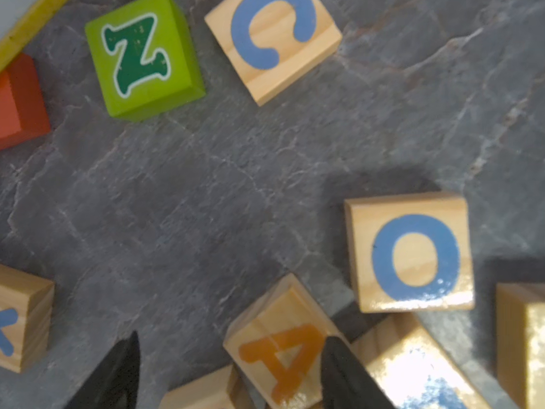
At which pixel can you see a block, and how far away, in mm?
(282, 365), 107 mm

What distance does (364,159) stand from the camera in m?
0.111

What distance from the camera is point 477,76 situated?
106 mm

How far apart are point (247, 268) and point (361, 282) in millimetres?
37

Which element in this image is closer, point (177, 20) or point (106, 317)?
point (177, 20)

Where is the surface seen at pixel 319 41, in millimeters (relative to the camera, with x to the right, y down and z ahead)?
(13, -44, 94)

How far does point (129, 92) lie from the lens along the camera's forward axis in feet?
0.300

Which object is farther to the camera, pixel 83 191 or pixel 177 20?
pixel 83 191

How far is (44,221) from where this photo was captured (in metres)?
0.118

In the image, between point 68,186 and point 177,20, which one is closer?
point 177,20

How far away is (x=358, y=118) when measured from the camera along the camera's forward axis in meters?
0.109

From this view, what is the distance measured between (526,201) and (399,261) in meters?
0.044

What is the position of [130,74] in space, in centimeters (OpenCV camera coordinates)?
(-4.3, -3.7, 9.1)

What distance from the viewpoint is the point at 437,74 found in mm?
107

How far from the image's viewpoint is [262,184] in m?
0.113

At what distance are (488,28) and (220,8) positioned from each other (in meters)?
0.080

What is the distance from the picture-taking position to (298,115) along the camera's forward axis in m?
0.110

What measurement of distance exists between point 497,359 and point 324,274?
5.6cm
